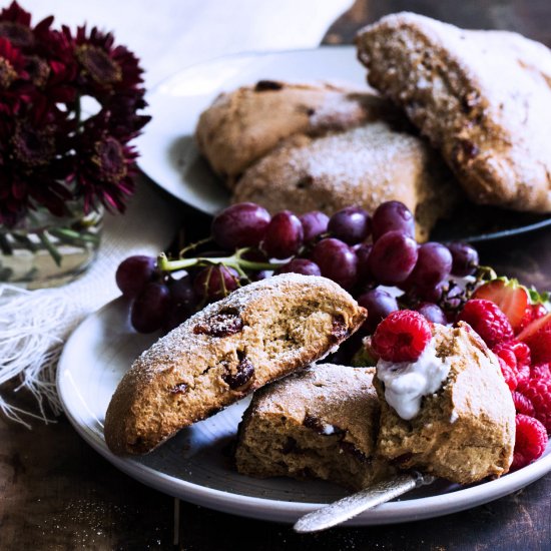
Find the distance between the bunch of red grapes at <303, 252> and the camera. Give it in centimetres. Around 54.8 cm.
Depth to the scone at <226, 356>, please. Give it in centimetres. I'd estimate 46.1 cm.
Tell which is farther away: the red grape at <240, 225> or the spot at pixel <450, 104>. The spot at pixel <450, 104>.
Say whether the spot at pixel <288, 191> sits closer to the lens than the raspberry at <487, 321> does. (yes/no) no
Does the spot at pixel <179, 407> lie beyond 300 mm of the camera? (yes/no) yes
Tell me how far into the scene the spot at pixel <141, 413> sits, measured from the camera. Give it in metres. The camera is 0.451 m from the spot at pixel <141, 413>.
